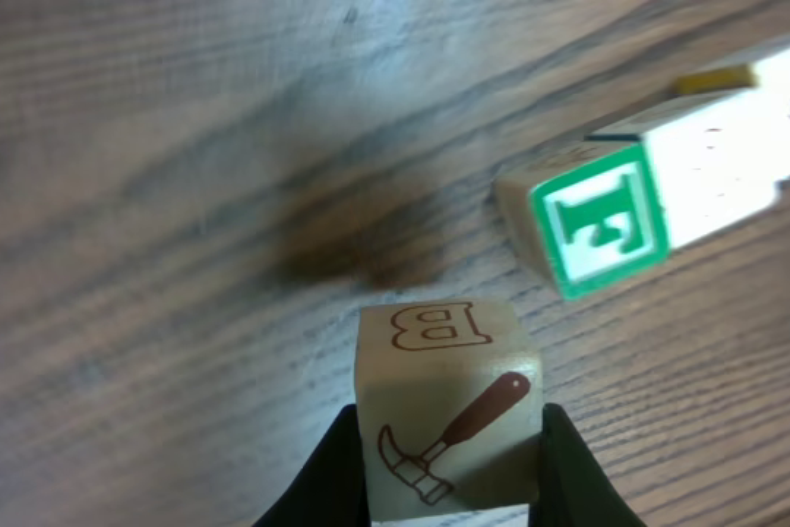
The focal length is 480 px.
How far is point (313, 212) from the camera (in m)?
0.128
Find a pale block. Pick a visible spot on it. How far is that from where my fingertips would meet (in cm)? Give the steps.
Where the fingertips would meet: at (439, 432), depth ≈ 9.5 cm
Pale block: at (448, 357), depth ≈ 7.8 cm
Forward = object depth − fingertip depth = 7.8 − 9.5 = -1.7 cm
Right of the fingertips ≈ 0.2 cm
Down from the fingertips ≈ -1.9 cm
Total distance = √(forward² + right² + down²) = √((-1.7)² + 0.2² + (-1.9)²) = 2.6 cm
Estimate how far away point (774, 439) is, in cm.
17.6
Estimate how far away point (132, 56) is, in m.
0.112
